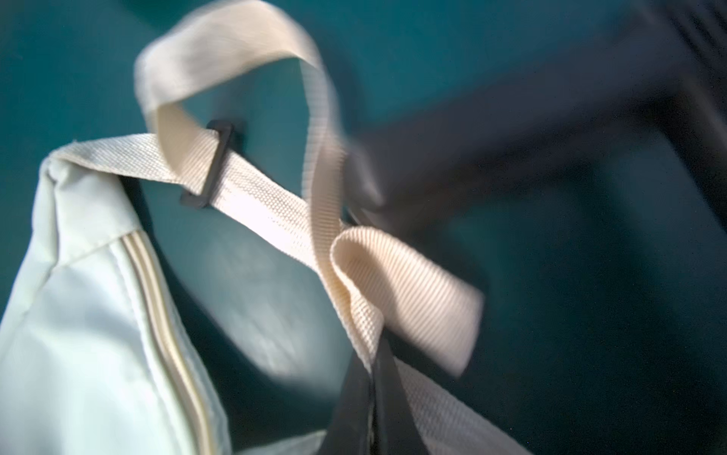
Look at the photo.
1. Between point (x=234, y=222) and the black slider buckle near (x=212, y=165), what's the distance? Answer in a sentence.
The segment joining point (x=234, y=222) and the black slider buckle near (x=212, y=165) has a length of 1.0 inches.
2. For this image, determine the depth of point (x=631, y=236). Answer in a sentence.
Along the camera's viewing axis, point (x=631, y=236) is 4.1 inches out.
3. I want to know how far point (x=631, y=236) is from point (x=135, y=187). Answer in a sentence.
Point (x=135, y=187) lies at a distance from point (x=631, y=236) of about 8.9 inches.
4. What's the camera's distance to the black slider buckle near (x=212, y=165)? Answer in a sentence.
The camera's distance to the black slider buckle near (x=212, y=165) comes out to 4.6 inches.
